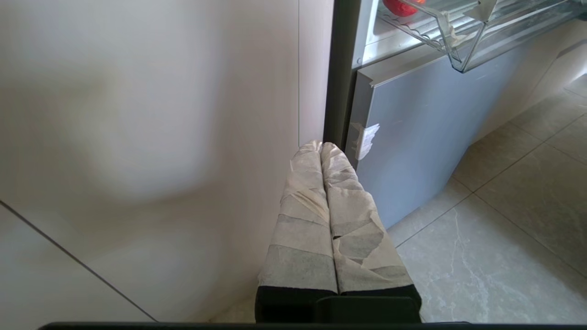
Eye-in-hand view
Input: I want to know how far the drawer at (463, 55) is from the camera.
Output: roughly 18.1 in
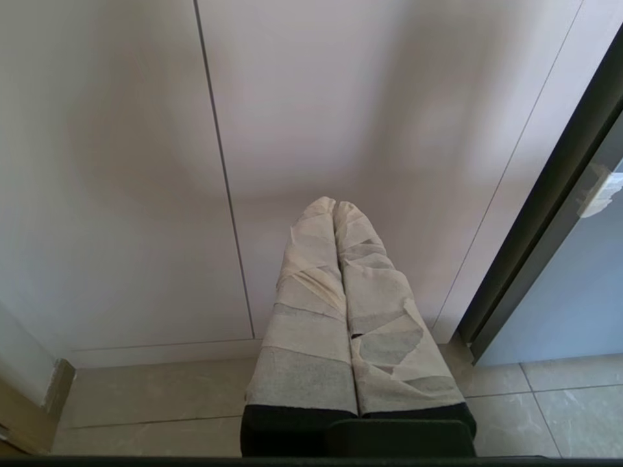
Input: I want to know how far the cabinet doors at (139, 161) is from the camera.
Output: roughly 23.8 in
